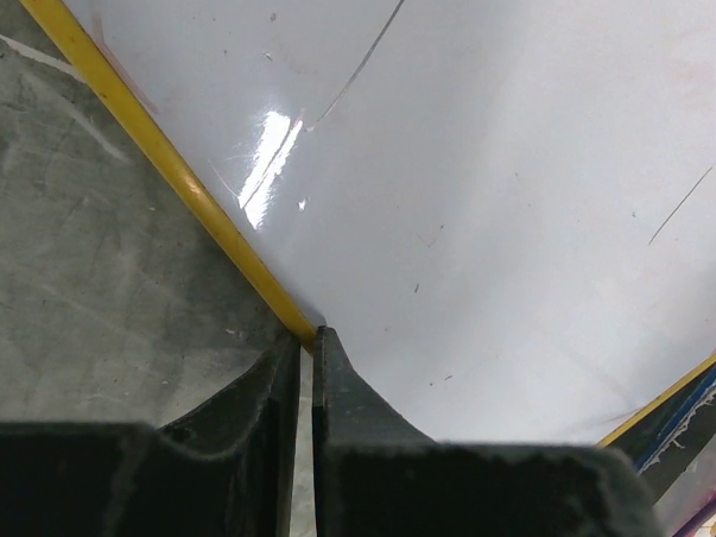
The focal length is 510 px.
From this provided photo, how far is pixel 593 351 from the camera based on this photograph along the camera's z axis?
223mm

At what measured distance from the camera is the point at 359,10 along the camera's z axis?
11.3 centimetres

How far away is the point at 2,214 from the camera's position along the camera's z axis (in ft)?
0.33

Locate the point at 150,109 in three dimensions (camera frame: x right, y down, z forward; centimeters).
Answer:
(-4.4, -3.3, 10.5)

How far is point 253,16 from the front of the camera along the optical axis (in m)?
0.10

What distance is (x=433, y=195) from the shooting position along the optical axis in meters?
0.15

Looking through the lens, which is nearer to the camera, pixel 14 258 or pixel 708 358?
pixel 14 258

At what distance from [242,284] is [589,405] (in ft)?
0.62

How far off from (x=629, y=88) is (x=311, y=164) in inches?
4.02

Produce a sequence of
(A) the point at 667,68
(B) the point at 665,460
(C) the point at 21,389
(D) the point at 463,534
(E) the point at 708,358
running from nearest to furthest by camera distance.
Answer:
(D) the point at 463,534, (C) the point at 21,389, (A) the point at 667,68, (E) the point at 708,358, (B) the point at 665,460

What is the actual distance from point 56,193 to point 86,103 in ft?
0.07

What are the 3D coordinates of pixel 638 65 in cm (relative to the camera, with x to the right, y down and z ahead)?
(8.2, -5.9, 15.6)

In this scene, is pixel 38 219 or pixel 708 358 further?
pixel 708 358

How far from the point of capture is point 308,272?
14.3 cm

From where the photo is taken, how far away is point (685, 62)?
163 millimetres

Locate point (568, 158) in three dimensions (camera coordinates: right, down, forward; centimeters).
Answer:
(6.4, -3.4, 16.2)

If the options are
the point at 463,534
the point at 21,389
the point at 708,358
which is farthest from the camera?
the point at 708,358

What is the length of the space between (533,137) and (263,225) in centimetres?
8.3

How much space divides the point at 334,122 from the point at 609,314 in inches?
5.94

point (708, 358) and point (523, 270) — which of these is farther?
point (708, 358)

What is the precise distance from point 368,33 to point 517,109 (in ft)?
0.17

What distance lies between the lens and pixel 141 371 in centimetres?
13.2

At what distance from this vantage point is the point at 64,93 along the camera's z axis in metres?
0.10
